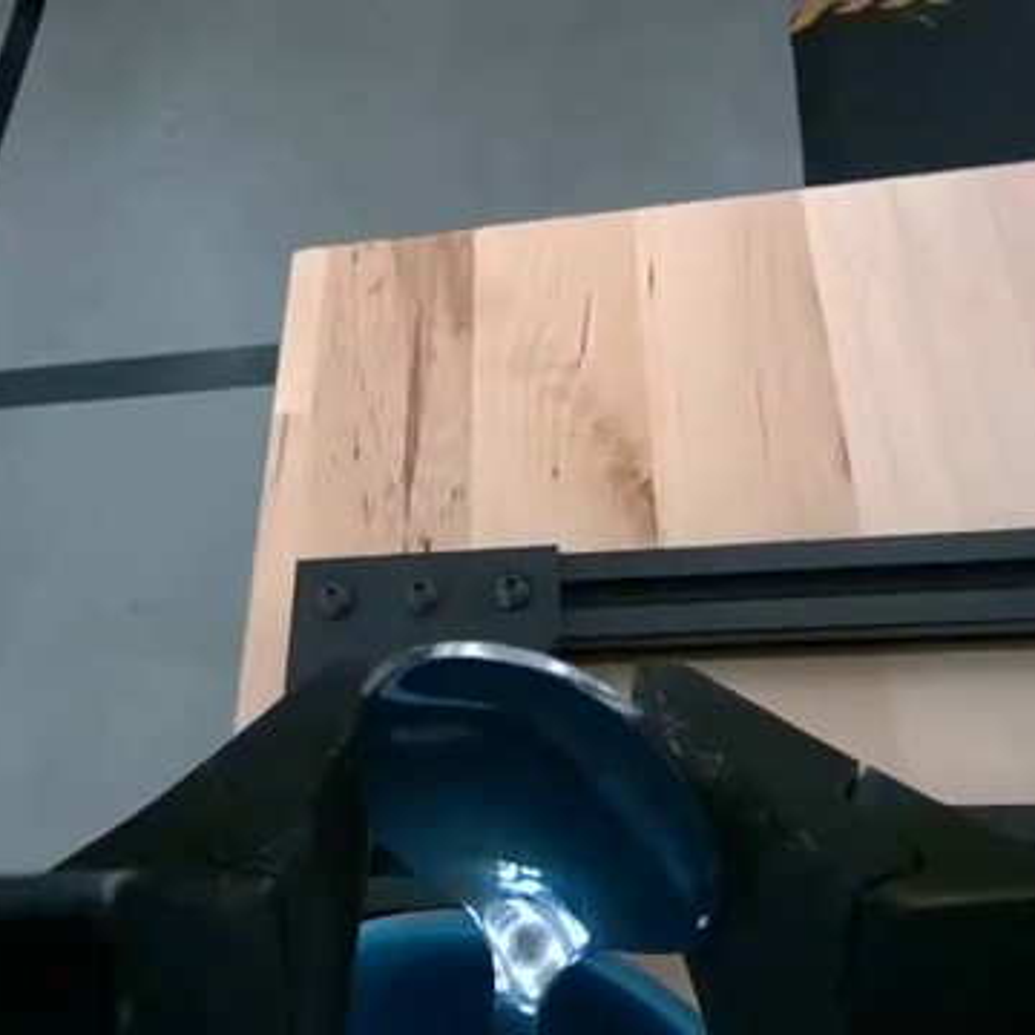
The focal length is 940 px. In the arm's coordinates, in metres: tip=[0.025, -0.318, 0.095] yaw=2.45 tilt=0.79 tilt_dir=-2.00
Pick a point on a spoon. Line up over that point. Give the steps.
Spoon: pixel (510, 792)
Where the gripper would land: (521, 682)
Gap right in the image ≈ 0.001 m
Gap up in the image ≈ -0.014 m
Image right, in the arm's axes = (cos(yaw), sin(yaw)) = (cos(2.45), sin(2.45)) = (-0.770, 0.638)
Image up, in the arm's axes = (-sin(yaw), cos(yaw)) = (-0.638, -0.770)
Move = gap right × image right + gap up × image up = 0.001 × (-0.770, 0.638) + (-0.014) × (-0.638, -0.770) = (0.008, 0.011) m
New position = tip + move = (0.025, -0.318) + (0.008, 0.011) = (0.033, -0.307) m
Distance to move = √(0.008² + 0.011²) = 0.014 m
Lined up before the move (within 0.02 m)? 0.014 < 0.02, so yes
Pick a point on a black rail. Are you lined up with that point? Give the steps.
Black rail: pixel (840, 590)
Where the gripper would land: (521, 682)
Gap right in the image ≈ 0.053 m
Gap up in the image ≈ 0.039 m
Image right, in the arm's axes = (cos(yaw), sin(yaw)) = (cos(2.45), sin(2.45)) = (-0.770, 0.638)
Image up, in the arm's axes = (-sin(yaw), cos(yaw)) = (-0.638, -0.770)
Move = gap right × image right + gap up × image up = 0.053 × (-0.770, 0.638) + 0.039 × (-0.638, -0.770) = (-0.066, 0.004) m
New position = tip + move = (0.025, -0.318) + (-0.066, 0.004) = (-0.041, -0.314) m
Distance to move = √((-0.066)² + 0.004²) = 0.066 m
Lined up (within 0.02 m)? 0.066 ≥ 0.02, so no
